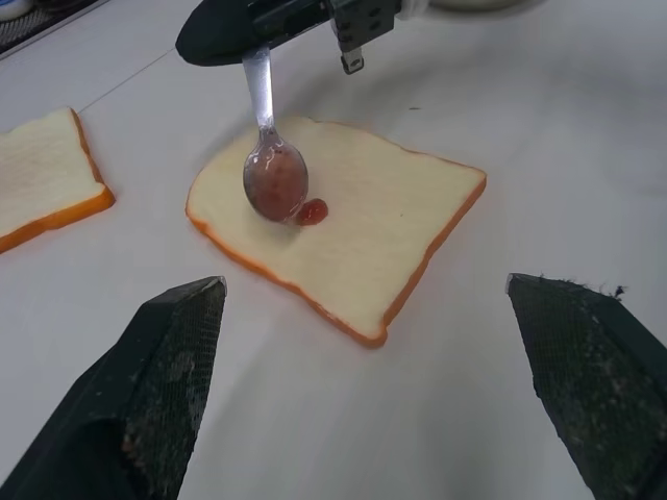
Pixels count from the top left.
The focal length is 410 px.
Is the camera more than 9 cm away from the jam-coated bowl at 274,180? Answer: yes
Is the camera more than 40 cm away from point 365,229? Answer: no
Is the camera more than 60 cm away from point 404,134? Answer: no
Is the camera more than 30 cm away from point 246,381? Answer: no
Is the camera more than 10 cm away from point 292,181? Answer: yes
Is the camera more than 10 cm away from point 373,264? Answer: yes
